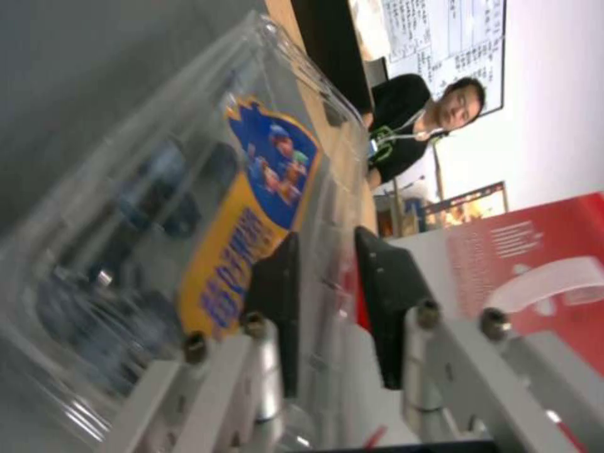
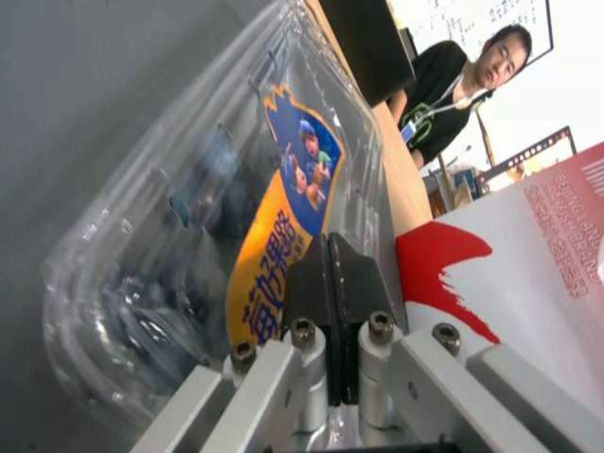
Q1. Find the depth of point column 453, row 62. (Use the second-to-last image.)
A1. 2.37 meters

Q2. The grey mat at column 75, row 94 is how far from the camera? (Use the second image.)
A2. 0.10 meters

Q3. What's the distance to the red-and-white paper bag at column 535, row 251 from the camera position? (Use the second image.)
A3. 0.27 meters

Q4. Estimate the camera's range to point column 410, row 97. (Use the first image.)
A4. 1.75 meters

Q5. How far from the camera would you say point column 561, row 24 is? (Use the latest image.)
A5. 2.16 meters

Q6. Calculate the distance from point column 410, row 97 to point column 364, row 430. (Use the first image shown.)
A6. 1.72 meters

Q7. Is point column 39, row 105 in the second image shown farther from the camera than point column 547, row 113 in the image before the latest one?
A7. Nope

